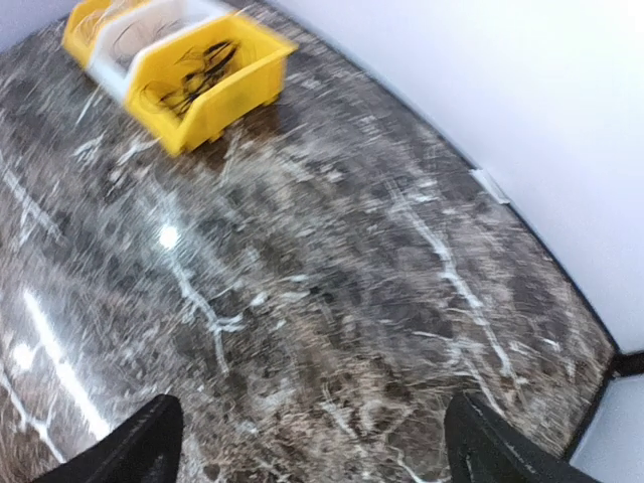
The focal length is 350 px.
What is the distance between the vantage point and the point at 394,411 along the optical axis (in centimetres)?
29.7

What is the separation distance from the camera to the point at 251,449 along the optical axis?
0.871ft

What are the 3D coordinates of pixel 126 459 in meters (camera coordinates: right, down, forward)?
(-0.043, 0.050, 0.061)

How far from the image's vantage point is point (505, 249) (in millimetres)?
388

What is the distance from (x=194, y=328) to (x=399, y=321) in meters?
0.200

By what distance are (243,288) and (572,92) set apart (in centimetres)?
41.5

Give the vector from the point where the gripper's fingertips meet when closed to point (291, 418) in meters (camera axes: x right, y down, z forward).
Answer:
(-0.019, 0.106, 0.189)

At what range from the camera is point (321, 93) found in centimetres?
44.5

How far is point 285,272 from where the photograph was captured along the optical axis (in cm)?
33.7

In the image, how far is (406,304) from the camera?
0.342m

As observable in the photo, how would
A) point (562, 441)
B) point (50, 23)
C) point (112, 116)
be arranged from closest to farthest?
1. point (562, 441)
2. point (112, 116)
3. point (50, 23)

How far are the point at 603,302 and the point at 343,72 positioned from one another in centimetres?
52.1

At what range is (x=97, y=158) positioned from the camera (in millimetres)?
357

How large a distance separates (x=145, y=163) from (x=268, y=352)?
25.4 centimetres

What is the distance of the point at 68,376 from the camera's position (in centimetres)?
26.0

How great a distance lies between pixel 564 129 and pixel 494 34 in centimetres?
13.8

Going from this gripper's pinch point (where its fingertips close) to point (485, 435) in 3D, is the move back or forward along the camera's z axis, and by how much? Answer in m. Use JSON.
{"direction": "back", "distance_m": 0.024}

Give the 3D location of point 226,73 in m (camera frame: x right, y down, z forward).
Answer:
(-0.110, -0.216, 0.398)

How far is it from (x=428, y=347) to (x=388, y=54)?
0.409 metres

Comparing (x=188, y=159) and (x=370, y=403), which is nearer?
(x=370, y=403)

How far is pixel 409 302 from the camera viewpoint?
1.125 feet

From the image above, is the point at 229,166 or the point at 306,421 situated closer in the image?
the point at 306,421

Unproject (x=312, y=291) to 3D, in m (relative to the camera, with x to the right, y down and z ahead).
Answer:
(0.000, 0.048, 0.333)

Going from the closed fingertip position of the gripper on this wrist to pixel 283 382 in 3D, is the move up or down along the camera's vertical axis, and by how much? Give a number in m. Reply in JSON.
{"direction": "down", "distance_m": 0.075}

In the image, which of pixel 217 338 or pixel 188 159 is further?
pixel 188 159

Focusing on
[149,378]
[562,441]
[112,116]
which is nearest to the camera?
[149,378]

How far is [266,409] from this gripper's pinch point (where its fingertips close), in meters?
0.217
